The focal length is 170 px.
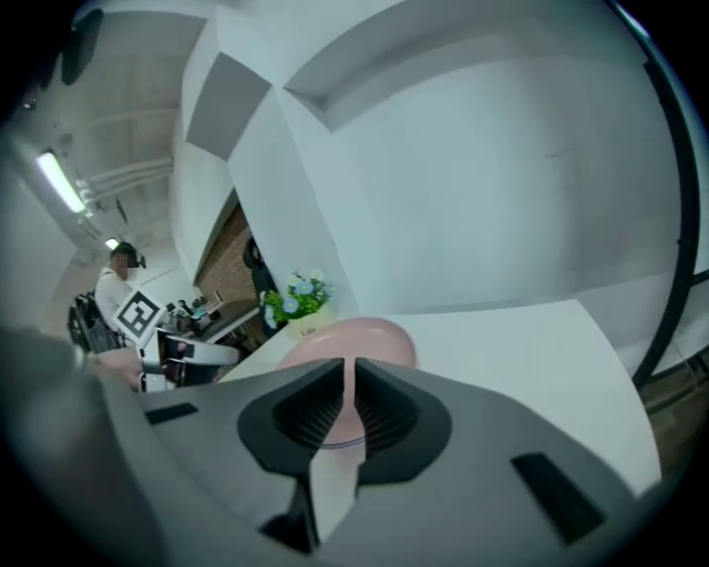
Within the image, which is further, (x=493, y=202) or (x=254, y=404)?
(x=493, y=202)

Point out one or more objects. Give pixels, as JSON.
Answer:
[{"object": "person", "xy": [116, 281]}]

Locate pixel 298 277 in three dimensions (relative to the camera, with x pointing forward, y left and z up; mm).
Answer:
(412, 137, 4)

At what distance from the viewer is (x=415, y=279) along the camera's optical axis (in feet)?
1.760

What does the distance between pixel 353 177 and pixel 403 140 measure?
0.192 meters

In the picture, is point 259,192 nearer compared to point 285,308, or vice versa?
point 285,308

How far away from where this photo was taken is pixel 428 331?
31.6 cm

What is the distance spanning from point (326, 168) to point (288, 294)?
1.169ft

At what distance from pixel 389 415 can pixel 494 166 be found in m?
0.531

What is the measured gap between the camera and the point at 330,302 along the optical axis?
19.90 inches

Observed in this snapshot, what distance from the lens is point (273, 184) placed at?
44.5 cm

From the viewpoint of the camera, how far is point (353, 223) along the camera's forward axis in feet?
1.574

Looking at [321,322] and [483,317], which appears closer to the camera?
[483,317]

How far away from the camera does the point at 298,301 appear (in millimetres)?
368

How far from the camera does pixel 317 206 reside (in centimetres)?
39.4

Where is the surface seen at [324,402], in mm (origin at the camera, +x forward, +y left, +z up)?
(84, 17, -71)

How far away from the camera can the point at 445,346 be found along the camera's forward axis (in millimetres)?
266

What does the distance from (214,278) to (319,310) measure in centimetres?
260.4
